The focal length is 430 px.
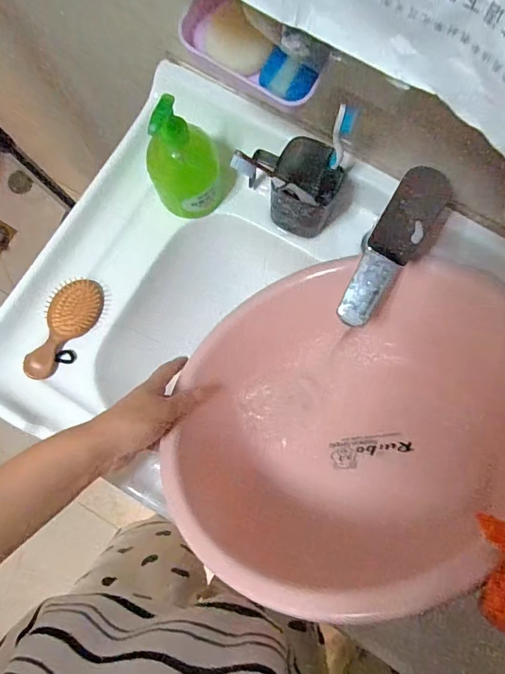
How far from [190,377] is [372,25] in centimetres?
34.9

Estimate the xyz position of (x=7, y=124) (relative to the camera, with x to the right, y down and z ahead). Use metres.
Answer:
(-0.659, -0.570, 1.154)

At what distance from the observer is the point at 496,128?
0.219 m

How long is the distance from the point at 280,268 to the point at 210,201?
12.4 centimetres

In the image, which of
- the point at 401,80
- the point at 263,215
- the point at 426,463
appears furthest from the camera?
the point at 263,215

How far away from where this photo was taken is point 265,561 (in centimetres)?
48.8

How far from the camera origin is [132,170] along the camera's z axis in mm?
533

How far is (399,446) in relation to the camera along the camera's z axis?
460 millimetres

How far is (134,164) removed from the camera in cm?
53.2

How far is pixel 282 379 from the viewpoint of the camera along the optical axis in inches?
20.15

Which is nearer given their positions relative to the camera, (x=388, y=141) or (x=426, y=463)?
(x=426, y=463)

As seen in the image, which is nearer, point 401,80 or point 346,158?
point 401,80

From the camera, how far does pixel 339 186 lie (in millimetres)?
523

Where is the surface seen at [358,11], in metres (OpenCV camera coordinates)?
(0.055, -0.168, 0.222)

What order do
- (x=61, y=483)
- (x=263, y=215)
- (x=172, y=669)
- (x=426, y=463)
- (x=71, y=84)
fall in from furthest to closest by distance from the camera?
1. (x=71, y=84)
2. (x=263, y=215)
3. (x=426, y=463)
4. (x=61, y=483)
5. (x=172, y=669)

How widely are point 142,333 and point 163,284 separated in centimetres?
6.9

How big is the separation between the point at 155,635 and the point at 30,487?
0.144 meters

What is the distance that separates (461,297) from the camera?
42.4cm

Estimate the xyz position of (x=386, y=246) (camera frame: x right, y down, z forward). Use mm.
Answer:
(110, -74, 351)

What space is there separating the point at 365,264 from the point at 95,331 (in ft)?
1.078

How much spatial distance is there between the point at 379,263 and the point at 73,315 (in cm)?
35.3

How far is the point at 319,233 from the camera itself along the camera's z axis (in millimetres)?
549
